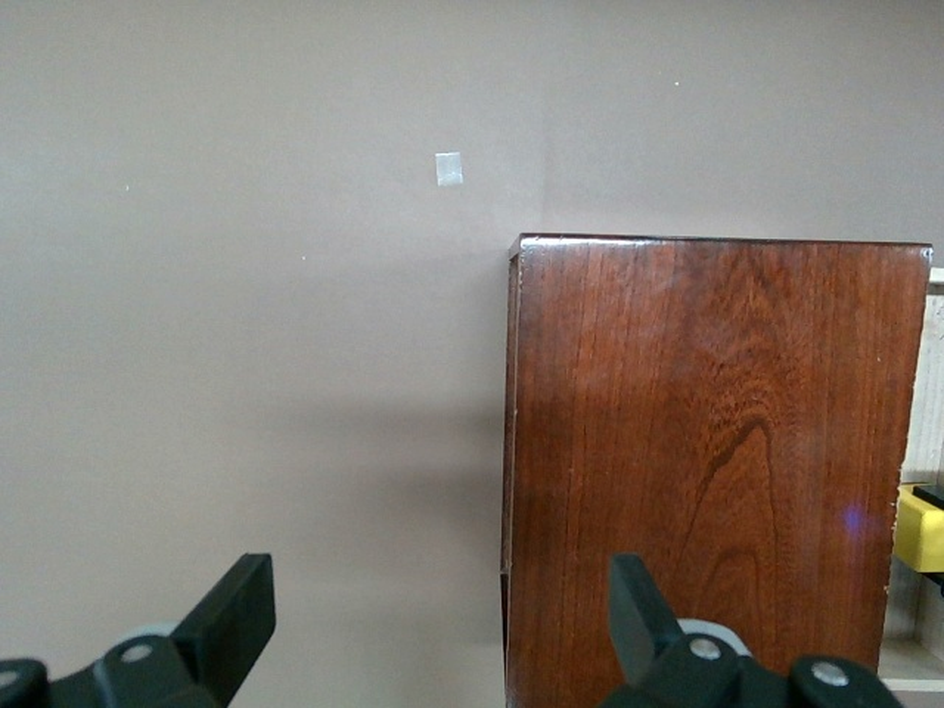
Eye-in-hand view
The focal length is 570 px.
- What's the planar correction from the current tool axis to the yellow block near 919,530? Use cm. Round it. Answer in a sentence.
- The in-plane displacement from the gripper axis to the yellow block near 919,530 amounts to 34cm right and 9cm down.
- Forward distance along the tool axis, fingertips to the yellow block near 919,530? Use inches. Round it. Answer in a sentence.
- The fingertips would come level with the yellow block near 919,530 after a forward move of 10in.
